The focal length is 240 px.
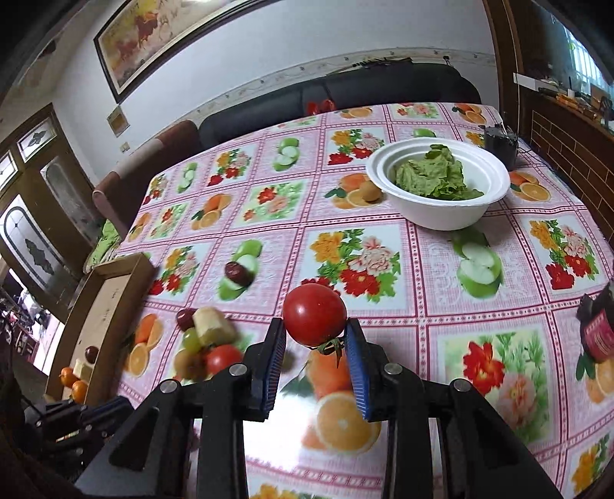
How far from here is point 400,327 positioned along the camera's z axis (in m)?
0.169

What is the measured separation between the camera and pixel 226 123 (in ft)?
4.271

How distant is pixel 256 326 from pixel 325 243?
110 mm

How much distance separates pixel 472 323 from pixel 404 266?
8.1 centimetres

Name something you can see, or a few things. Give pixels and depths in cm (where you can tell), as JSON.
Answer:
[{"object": "red tomato", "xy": [315, 316], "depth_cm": 10.9}, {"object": "small brown fruit", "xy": [371, 192], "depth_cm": 26.2}, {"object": "white bowl", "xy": [438, 207], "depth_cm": 16.7}, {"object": "dark red packet", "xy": [597, 330]}]

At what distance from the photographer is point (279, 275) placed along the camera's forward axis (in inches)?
9.39

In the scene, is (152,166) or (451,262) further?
(152,166)

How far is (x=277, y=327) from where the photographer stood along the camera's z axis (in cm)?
11.1

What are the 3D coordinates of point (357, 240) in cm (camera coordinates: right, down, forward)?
(4.5, -2.5, 24.0)

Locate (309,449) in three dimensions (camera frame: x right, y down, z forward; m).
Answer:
(-0.003, 0.126, 0.125)

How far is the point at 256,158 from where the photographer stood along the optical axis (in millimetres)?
409

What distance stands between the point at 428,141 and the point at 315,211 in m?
0.170

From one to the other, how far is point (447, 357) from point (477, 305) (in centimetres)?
5.2

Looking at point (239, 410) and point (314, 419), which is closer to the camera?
point (239, 410)

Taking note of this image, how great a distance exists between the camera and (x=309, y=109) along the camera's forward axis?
3.602ft

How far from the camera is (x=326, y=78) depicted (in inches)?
43.02

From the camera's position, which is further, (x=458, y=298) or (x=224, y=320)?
(x=224, y=320)

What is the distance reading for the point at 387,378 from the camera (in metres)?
0.075
